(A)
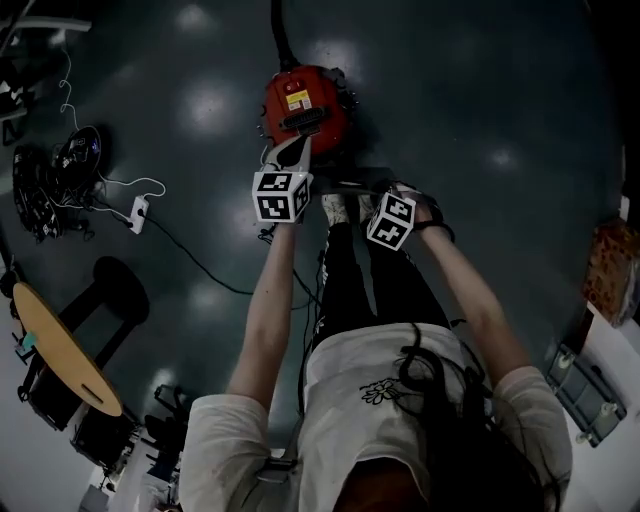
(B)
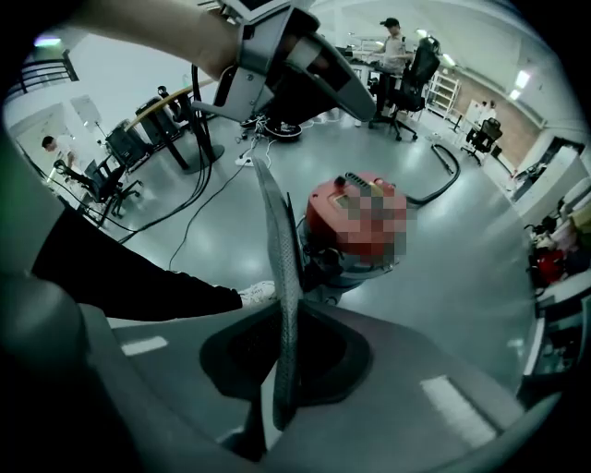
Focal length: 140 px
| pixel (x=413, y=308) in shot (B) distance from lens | 0.475 meters |
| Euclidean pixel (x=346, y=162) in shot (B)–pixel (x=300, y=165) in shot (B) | 0.366 meters |
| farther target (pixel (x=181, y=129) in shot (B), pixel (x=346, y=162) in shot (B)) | pixel (x=181, y=129) in shot (B) |
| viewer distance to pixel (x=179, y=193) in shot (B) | 1.056 meters |
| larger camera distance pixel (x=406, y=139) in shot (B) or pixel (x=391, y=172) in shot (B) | pixel (x=406, y=139) in shot (B) |
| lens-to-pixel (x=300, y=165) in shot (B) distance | 1.020 meters |
